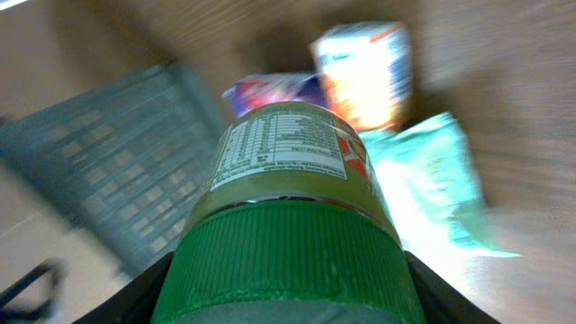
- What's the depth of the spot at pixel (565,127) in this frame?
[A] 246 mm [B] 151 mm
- B
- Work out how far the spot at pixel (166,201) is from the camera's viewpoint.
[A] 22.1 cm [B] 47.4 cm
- B
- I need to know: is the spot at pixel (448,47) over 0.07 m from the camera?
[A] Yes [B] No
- A
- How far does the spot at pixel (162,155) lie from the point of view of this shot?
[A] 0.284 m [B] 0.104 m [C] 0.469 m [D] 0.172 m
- C
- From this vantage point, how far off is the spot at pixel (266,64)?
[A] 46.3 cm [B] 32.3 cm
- B
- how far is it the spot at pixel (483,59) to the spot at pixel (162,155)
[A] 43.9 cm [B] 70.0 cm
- A
